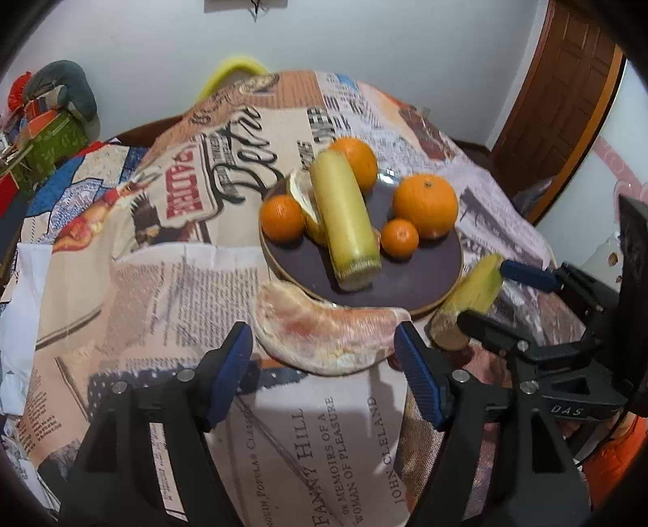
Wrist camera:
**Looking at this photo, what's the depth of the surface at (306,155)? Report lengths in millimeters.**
325

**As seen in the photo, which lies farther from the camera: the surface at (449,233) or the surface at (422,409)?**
surface at (449,233)

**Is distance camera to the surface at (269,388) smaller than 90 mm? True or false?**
False

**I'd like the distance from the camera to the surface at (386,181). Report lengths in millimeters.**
269

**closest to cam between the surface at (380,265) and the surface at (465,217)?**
surface at (380,265)

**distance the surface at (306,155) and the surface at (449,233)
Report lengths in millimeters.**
214

